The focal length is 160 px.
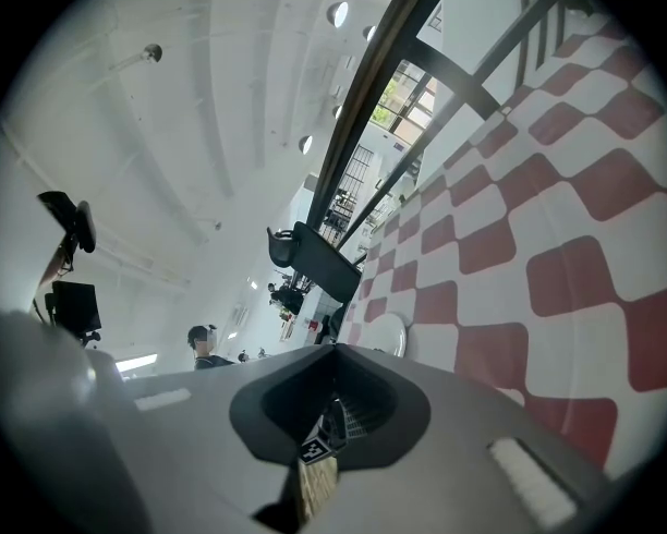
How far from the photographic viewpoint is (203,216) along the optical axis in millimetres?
3067

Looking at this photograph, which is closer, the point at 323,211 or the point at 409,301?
the point at 409,301

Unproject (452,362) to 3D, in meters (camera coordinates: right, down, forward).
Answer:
(0.158, 0.127, 0.171)

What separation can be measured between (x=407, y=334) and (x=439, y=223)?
23.6 cm

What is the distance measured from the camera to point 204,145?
7.560 feet

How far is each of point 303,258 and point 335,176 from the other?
0.497 metres

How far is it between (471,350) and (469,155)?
0.388m

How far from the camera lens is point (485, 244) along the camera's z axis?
0.189 m

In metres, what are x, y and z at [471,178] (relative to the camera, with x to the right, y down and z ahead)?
(0.271, -0.177, 0.245)

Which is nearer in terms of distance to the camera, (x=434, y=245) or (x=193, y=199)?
(x=434, y=245)

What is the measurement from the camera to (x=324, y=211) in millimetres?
807

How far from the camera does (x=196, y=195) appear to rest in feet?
8.910

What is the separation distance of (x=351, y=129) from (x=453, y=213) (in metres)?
0.377

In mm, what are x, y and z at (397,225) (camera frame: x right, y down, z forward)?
(208, -138, 510)

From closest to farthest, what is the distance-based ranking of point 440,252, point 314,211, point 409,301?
point 440,252, point 409,301, point 314,211

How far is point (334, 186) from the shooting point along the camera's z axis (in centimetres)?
64.5

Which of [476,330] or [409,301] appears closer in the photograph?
[476,330]

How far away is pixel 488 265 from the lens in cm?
17.5

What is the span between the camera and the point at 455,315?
20.2 centimetres

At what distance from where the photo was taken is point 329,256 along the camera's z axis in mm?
816

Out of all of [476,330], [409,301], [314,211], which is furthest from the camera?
[314,211]

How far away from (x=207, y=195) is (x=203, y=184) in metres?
0.269

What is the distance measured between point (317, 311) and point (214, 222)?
12.239ft
